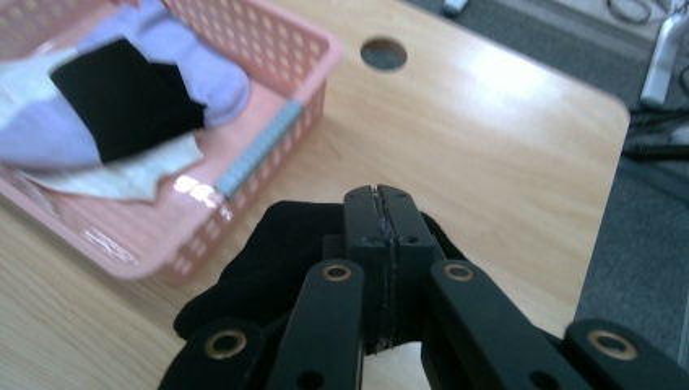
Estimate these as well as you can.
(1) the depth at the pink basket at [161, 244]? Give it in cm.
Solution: Around 18.8 centimeters.
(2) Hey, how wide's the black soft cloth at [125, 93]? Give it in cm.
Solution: Around 8.9 centimeters.
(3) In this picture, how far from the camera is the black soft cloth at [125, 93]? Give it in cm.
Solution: Around 29.3 centimeters.
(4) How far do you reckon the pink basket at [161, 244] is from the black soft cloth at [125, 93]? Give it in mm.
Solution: Around 176 millimeters.
